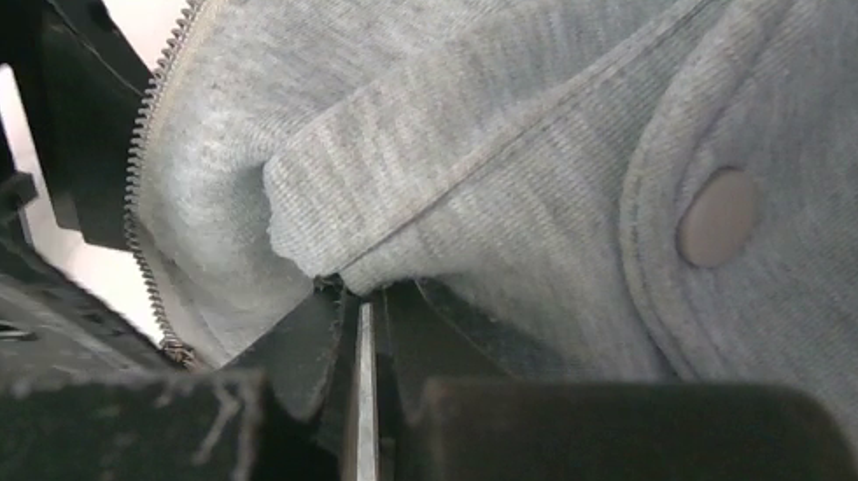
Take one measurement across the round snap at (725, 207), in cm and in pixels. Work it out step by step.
Actual span ≈ 1.7 cm
Edges: (695, 264), (745, 172)
Apparent span = √((745 − 695)² + (264 − 172)²) = 105 px
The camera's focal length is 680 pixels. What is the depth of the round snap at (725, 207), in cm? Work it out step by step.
Depth = focal length × actual span ÷ apparent span = 680 × 1.7 ÷ 105 = 11.0 cm
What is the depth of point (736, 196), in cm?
11.3
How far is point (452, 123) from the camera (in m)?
0.109
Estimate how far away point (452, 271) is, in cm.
11.3
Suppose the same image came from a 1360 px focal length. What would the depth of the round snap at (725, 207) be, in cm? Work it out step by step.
Depth = focal length × actual span ÷ apparent span = 1360 × 1.7 ÷ 105 = 22.0 cm
